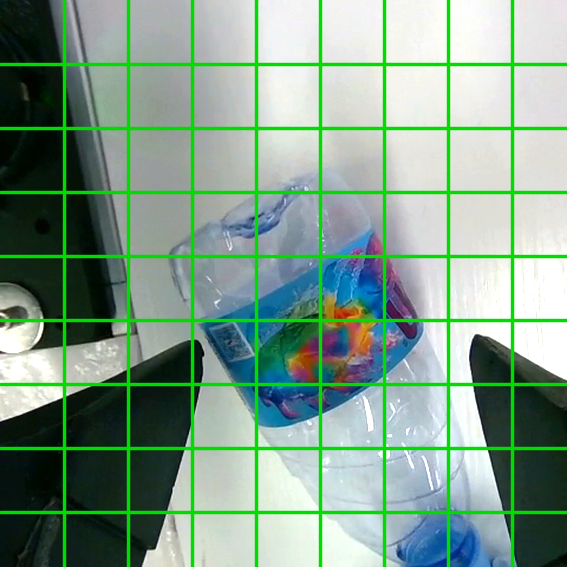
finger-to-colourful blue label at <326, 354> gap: 2.0 centimeters
